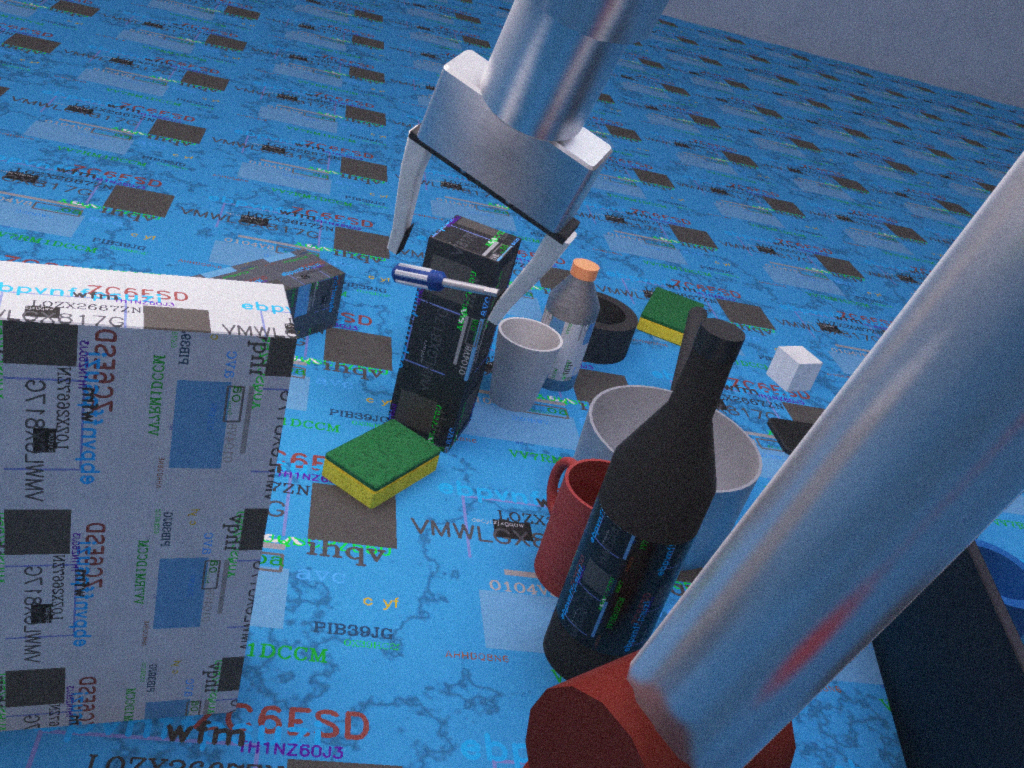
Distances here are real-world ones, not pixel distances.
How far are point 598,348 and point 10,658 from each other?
2.535 feet

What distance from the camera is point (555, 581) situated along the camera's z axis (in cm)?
82.2

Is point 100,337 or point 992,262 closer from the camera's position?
point 992,262

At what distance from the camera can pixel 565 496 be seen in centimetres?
79.8

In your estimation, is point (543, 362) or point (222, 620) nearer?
point (222, 620)

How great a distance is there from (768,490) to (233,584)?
32.3 cm

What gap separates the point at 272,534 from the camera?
80.3 cm

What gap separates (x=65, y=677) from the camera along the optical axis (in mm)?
586

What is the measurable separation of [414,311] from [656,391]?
0.26 meters

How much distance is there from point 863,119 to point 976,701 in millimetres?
2798

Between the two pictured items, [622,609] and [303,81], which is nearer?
[622,609]

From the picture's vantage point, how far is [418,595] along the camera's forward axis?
0.79m

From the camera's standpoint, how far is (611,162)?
77.66 inches

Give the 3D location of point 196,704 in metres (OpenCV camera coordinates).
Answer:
(-0.205, 0.208, 0.634)

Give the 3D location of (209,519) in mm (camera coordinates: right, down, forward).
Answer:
(-172, 77, 554)

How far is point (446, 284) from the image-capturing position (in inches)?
26.63

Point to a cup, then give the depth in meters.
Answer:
(522, 363), 1.023 meters

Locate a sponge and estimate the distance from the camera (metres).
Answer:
[666, 315], 1.325 metres

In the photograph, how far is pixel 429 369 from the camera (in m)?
0.93
